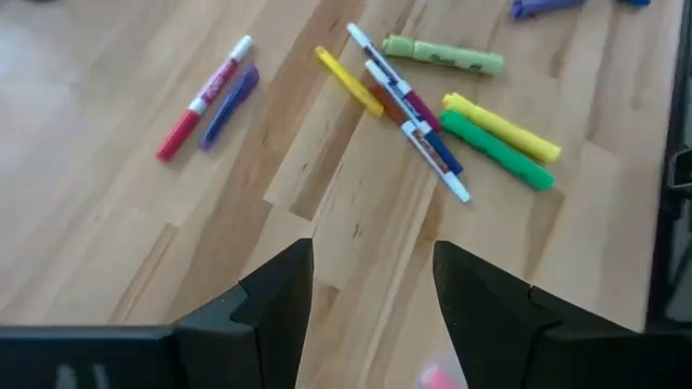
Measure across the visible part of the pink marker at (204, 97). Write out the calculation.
Physical size ≈ 13.4 cm
Edges: (160, 159), (249, 36)
Apparent size = sqrt((249 - 160)^2 + (159 - 36)^2) = 152 px
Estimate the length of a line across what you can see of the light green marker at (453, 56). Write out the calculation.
Physical size ≈ 12.4 cm
Edges: (383, 43), (503, 66)
Apparent size = sqrt((503 - 383)^2 + (66 - 43)^2) = 122 px
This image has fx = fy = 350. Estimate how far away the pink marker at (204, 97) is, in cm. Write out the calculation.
Distance = focal length * physical size / apparent size = 350 * 13.4 / 152 = 30.9 cm
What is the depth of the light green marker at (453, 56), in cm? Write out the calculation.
Distance = focal length * physical size / apparent size = 350 * 12.4 / 122 = 35.6 cm
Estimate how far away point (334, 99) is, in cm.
32.1
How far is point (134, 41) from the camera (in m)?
0.300
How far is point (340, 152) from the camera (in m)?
0.309
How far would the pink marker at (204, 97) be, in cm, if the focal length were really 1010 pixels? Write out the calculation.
Distance = focal length * physical size / apparent size = 1010 * 13.4 / 152 = 89.0 cm
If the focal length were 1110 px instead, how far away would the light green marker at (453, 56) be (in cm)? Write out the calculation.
Distance = focal length * physical size / apparent size = 1110 * 12.4 / 122 = 112.8 cm
